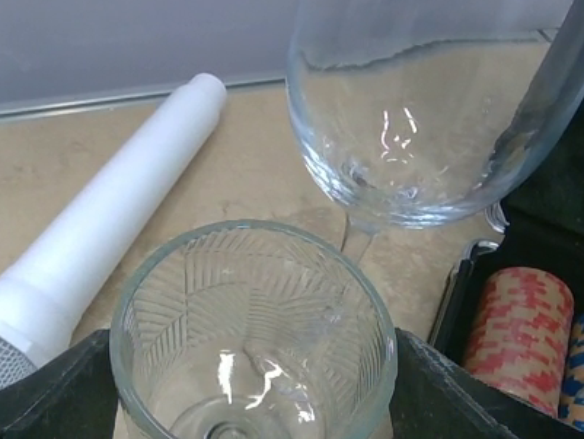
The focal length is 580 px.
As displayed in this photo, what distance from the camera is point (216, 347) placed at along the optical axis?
6.61 inches

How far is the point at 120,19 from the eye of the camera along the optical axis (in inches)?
14.75

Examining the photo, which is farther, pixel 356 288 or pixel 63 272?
pixel 63 272

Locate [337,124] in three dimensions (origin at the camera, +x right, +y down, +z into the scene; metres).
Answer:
(0.013, -0.026, 0.166)

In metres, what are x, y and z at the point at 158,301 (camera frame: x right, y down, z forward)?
(-0.034, 0.021, 0.144)

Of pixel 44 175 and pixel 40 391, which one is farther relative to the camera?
pixel 44 175

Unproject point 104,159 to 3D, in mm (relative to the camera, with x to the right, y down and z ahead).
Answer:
(-105, -33, 320)

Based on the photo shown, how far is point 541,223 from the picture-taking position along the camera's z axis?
28.0cm

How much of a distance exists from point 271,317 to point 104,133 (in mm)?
212

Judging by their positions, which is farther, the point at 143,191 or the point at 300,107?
the point at 143,191

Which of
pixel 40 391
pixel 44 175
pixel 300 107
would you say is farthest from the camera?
pixel 44 175

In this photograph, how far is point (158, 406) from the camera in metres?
0.16

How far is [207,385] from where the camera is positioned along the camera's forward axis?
0.17m

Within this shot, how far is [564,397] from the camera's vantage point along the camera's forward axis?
231 mm

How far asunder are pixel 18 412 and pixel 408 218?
120 millimetres

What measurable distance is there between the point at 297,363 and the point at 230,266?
0.127 ft

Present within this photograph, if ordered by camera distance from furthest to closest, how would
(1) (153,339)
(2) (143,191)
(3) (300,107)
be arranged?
1. (2) (143,191)
2. (3) (300,107)
3. (1) (153,339)

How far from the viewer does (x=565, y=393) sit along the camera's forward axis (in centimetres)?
23.2

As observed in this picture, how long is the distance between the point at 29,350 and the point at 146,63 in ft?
0.85

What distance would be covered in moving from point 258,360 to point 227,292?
28 millimetres

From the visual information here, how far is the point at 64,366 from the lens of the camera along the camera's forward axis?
11.2 centimetres

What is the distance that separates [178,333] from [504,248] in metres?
0.17

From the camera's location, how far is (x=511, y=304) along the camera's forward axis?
0.24 metres
